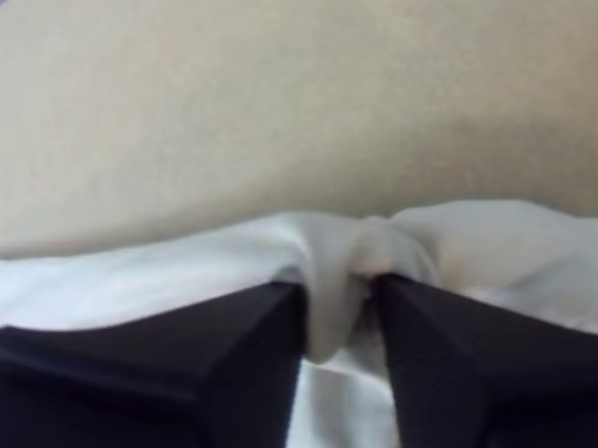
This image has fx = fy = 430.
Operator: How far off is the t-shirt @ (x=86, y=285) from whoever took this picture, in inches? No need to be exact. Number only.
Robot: 7
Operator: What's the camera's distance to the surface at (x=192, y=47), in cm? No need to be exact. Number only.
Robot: 17
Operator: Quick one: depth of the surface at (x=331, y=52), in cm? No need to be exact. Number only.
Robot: 15
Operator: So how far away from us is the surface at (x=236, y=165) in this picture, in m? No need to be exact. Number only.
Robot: 0.16
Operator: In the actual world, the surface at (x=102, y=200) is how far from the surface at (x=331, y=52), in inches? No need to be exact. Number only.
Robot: 5
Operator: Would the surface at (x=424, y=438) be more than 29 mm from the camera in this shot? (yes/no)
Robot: yes
